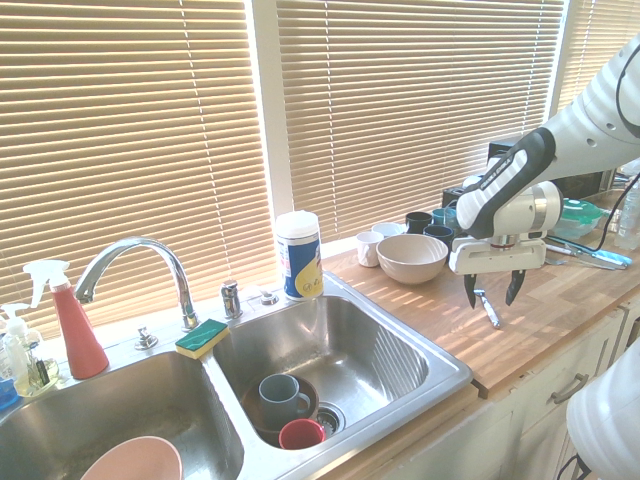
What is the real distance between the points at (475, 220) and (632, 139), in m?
0.252
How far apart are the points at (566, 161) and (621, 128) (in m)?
0.073
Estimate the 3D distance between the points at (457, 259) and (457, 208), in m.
0.163
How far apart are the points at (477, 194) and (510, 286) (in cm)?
33.3
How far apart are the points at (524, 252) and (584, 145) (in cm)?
38.8
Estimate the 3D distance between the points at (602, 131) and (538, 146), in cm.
7.4
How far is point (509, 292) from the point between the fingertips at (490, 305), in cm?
5.1
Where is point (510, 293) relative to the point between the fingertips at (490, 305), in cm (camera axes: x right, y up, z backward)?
3.8, 3.0, 1.7
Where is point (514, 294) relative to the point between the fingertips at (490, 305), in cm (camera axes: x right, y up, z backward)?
4.4, 2.9, 2.3
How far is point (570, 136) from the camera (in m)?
0.499
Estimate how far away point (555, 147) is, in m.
0.514
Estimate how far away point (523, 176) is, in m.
0.556
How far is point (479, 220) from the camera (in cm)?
66.5
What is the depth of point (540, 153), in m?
0.524
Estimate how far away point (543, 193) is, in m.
0.671
